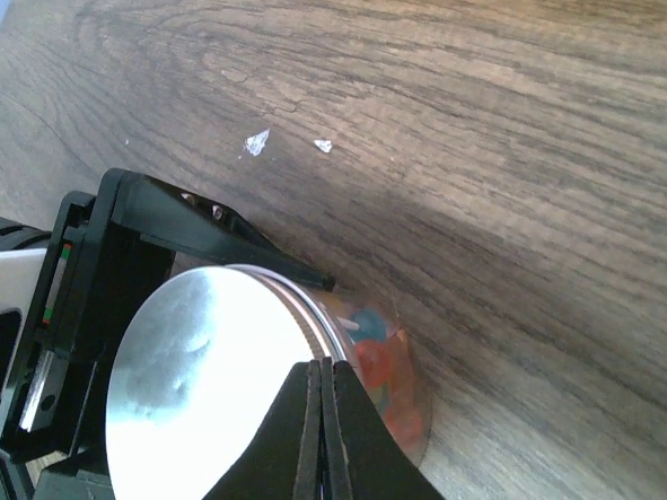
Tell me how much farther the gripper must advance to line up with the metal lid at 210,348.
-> 2.2 centimetres.
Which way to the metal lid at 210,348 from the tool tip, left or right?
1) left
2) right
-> 1) left
